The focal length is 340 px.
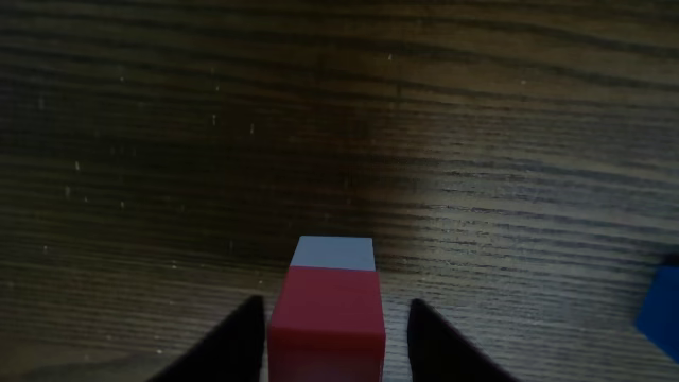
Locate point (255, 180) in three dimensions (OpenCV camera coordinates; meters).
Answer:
(-0.027, -0.004, 0.119)

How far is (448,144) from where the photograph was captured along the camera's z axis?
112 mm

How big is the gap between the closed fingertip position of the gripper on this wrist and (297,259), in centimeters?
1.9

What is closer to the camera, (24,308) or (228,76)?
(228,76)

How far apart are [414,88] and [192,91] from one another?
2.82 inches

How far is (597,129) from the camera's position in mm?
108

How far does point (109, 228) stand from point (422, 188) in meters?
0.116

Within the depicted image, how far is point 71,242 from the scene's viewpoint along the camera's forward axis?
130mm

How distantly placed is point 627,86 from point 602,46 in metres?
0.015

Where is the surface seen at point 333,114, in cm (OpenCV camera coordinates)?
(0.1, -2.5, 11.2)

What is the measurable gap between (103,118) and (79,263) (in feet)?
0.195

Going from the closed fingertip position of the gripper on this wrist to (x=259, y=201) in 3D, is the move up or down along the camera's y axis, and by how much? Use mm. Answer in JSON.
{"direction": "up", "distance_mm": 32}

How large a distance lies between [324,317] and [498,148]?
79 millimetres

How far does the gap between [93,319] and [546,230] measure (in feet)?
0.584

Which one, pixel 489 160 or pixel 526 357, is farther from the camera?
pixel 526 357

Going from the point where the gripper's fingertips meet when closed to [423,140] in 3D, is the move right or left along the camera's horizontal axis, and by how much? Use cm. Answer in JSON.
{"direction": "right", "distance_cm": 3.0}

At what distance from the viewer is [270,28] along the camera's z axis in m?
0.106

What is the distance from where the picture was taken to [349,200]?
4.70 inches

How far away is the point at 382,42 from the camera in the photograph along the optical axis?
0.105 metres

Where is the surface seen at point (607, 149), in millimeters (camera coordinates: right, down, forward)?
(89, -14, 110)

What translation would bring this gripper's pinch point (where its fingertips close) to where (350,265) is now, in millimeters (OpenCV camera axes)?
(5, -15, 1)

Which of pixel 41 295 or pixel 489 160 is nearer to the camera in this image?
pixel 489 160

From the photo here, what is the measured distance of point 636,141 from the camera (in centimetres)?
10.9

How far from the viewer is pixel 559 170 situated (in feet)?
0.369

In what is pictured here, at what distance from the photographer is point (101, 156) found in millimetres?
120
